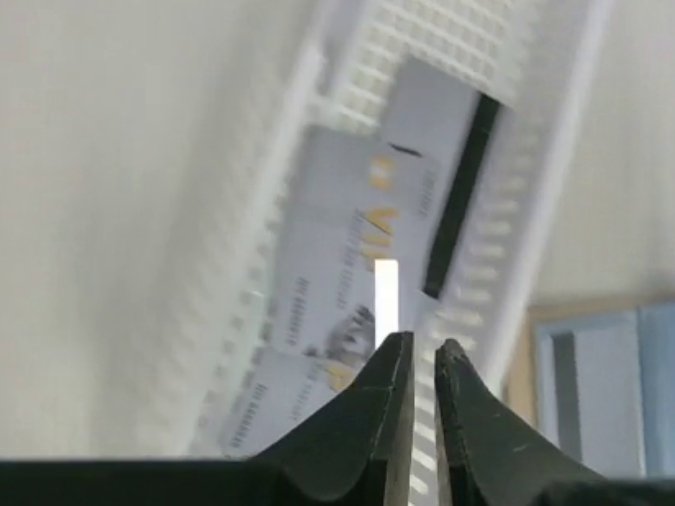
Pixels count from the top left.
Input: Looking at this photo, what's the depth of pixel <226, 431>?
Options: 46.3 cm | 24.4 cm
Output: 24.4 cm
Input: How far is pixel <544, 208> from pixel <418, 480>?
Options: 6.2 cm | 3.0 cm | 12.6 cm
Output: 12.6 cm
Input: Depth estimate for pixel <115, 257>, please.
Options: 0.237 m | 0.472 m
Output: 0.237 m
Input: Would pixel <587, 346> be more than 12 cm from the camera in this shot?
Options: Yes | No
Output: Yes
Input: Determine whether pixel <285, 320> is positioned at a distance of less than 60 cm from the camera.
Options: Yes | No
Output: Yes
